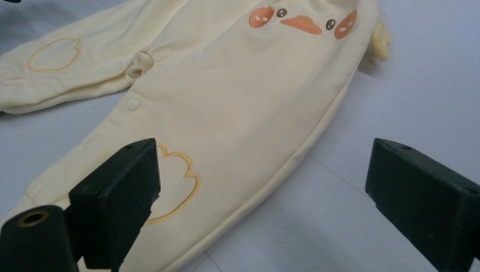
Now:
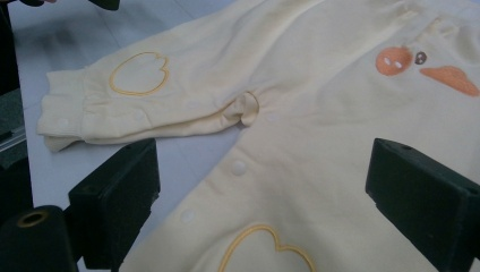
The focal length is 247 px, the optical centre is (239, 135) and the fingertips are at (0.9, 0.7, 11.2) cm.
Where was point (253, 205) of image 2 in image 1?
[144, 129]
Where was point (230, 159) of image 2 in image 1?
[126, 99]
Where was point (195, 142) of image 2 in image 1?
[106, 99]
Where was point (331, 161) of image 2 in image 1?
[209, 91]
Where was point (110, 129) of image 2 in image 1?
[25, 97]
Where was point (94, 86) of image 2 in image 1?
[10, 67]
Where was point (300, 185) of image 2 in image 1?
[183, 110]
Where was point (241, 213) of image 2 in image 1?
[136, 137]
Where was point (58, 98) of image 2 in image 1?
out of view
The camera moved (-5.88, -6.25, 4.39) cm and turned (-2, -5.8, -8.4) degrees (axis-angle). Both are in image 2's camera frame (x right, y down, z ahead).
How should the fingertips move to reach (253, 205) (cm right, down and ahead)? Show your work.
Match in image 1: (144, 129)
Lens distortion: small
Corrected for the turn = (144, 129) rotated by (2, 5.8, 8.4) degrees = (174, 109)
Parallax in y = 109 - 205 = -96 px
Pixels from centre = 109 - 135 = -26 px
Depth = (focal length · move down - pixels from centre · move ahead) / parallax = (247 · (-6.25) - (-26) · 4.39) / (-96) = (-1543.75 - (-114.14)) / (-96) = -1429.61 / (-96) = 14.9 cm
Right of the camera = (x - centre x) · depth / focal length = (253 - 239) · 14.9 / 247 = 0.8 cm
Down from the camera = (y - centre y) · depth / focal length = (205 - 135) · 14.9 / 247 = 4.2 cm
From the fingertips = (right, down, depth) - fingertips = (0.8, 4.2, 14.9) - (0.9, 0.7, 11.2) = (-0.1, 3.5, 3.7) cm
If I closed now, would that point be between the fingertips? no
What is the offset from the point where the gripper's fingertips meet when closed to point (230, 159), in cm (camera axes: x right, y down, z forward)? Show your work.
Match in image 1: (126, 99)
Lens distortion: small
Corrected for the turn = (126, 99) rotated by (2, 5.8, 8.4) degrees = (161, 78)
Parallax in y = 78 - 159 = -81 px
Pixels from centre = 78 - 135 = -57 px
Depth = (focal length · move down - pixels from centre · move ahead) / parallax = (247 · (-6.25) - (-57) · 4.39) / (-81) = (-1543.75 - (-250.23)) / (-81) = -1293.52 / (-81) = 16.0 cm
Right of the camera = (x - centre x) · depth / focal length = (230 - 239) · 16.0 / 247 = -0.6 cm
Down from the camera = (y - centre y) · depth / focal length = (159 - 135) · 16.0 / 247 = 1.6 cm
From the fingertips = (right, down, depth) - fingertips = (-0.6, 1.6, 16.0) - (0.9, 0.7, 11.2) = (-1.5, 0.9, 4.8) cm
If I closed now, would that point be between the fingertips? no
